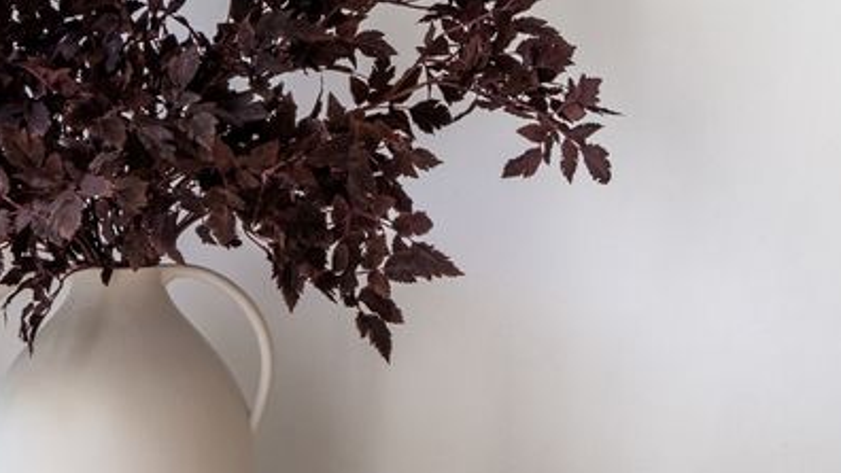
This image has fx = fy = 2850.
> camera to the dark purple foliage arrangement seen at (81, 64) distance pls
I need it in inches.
82.6
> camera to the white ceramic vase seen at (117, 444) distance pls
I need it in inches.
83.6
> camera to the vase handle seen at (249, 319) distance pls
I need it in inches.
90.0
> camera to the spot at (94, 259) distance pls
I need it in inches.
85.1
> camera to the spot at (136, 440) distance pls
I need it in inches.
83.7
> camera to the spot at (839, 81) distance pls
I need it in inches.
95.9
